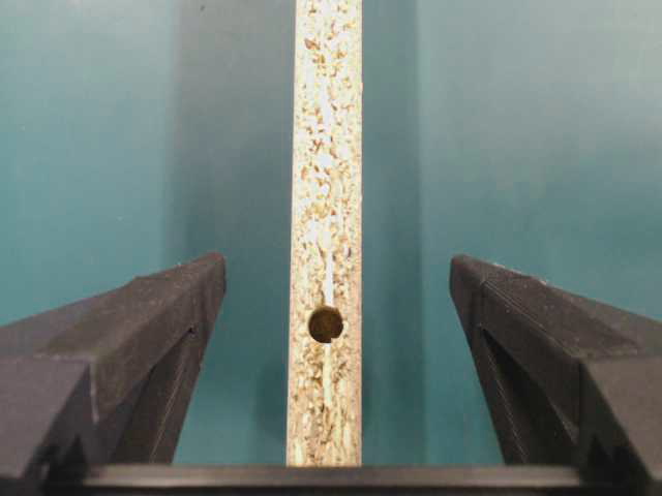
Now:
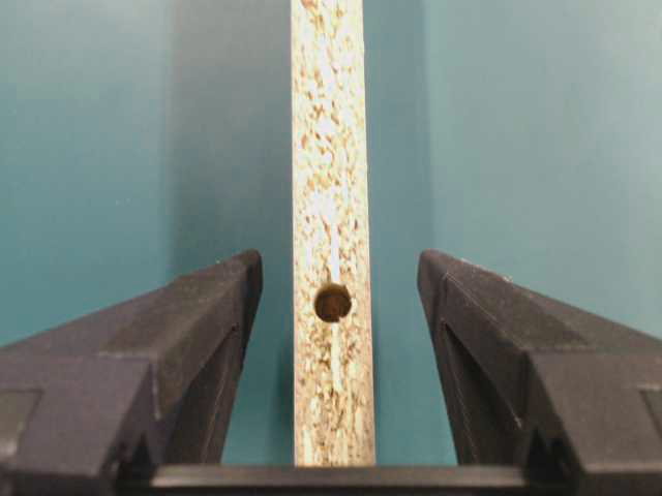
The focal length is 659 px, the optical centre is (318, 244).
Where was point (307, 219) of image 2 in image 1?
[304, 245]
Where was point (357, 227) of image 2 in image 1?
[350, 255]
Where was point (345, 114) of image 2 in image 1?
[343, 148]
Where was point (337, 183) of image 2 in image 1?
[333, 213]
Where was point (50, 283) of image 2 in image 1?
[57, 294]
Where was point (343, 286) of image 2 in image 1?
[336, 309]
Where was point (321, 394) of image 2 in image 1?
[312, 409]
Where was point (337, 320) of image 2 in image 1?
[329, 341]
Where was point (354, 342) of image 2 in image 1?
[345, 362]
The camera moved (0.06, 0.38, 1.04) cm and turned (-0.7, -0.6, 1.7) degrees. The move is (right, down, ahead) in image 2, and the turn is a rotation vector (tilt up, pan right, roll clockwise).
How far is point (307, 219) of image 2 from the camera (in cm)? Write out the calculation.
Same point in image 1: (304, 245)
Lens distortion: small
With the camera's turn undone = (304, 245) rotated by (0.7, 0.6, -1.7) degrees = (311, 237)
Shift in y = 237 − 219 = 18 px
Pixels from centre = 237 − 244 = -7 px
Depth = (focal length × move down − pixels from centre × move ahead) ÷ shift = (659 × 0.38 − (-7) × 1.04) ÷ 18 = (250.42 − (-7.28)) ÷ 18 = 257.7 ÷ 18 = 14.3 cm
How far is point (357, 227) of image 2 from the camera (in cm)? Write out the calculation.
Same point in image 1: (350, 255)
Lens distortion: small
With the camera's turn undone = (350, 255) rotated by (0.7, 0.6, -1.7) degrees = (357, 246)
Shift in y = 246 − 227 = 19 px
Pixels from centre = 246 − 244 = 2 px
Depth = (focal length × move down − pixels from centre × move ahead) ÷ shift = (659 × 0.38 − 2 × 1.04) ÷ 19 = (250.42 − 2.08) ÷ 19 = 248.34 ÷ 19 = 13.1 cm
